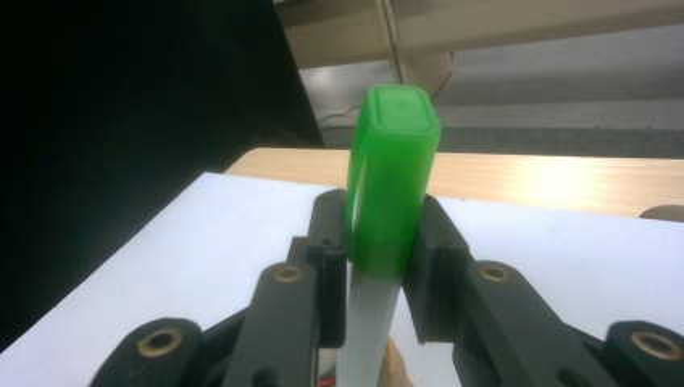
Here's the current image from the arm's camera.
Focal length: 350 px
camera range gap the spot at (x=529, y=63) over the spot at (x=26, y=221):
1214 mm
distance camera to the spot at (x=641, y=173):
306 mm
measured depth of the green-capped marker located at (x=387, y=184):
75 mm
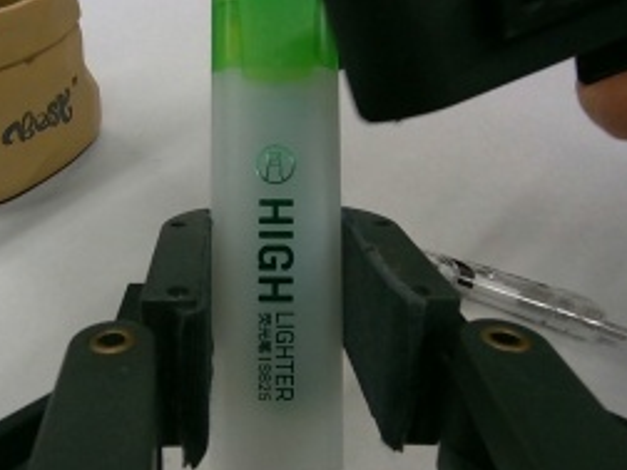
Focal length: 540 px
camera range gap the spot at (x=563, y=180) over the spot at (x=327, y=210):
174 mm
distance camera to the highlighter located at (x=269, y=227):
84 mm
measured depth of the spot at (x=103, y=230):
208 mm
